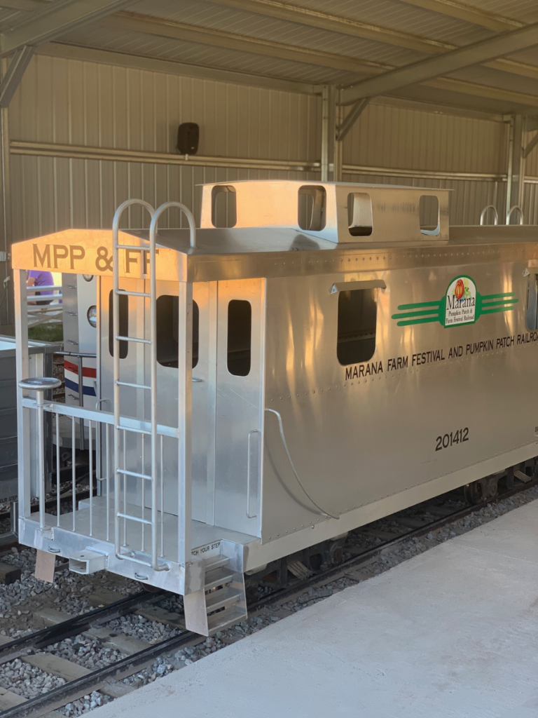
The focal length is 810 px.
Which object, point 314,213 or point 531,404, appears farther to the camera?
point 531,404

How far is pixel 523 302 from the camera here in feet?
25.5

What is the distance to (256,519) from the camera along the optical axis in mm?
5273

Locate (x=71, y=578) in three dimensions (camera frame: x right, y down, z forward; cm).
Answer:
(-154, 171, 633)

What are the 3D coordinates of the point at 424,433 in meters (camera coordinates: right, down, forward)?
(1.28, 0.62, 6.70)

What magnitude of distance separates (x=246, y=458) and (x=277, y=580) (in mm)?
1241

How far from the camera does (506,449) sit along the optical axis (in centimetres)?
796

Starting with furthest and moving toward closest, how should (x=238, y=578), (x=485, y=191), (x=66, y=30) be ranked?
(x=485, y=191)
(x=66, y=30)
(x=238, y=578)

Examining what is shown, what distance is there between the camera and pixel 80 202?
42.8 ft

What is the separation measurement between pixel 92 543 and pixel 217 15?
361 inches

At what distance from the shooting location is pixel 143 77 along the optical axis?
13.6 m

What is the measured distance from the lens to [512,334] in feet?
25.3

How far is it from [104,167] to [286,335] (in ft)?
29.7

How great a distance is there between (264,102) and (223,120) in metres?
1.13

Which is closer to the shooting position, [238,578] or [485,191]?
[238,578]

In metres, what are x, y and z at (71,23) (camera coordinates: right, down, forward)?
(-2.52, -4.28, 10.38)

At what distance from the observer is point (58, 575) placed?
6.39 m

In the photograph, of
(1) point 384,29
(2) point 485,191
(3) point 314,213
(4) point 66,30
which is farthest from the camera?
(2) point 485,191

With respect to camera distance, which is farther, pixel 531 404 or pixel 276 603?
pixel 531 404

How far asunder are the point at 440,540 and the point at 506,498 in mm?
1539

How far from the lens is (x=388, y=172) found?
18484 millimetres

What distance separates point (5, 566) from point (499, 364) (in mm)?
4656

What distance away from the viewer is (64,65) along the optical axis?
41.0 ft
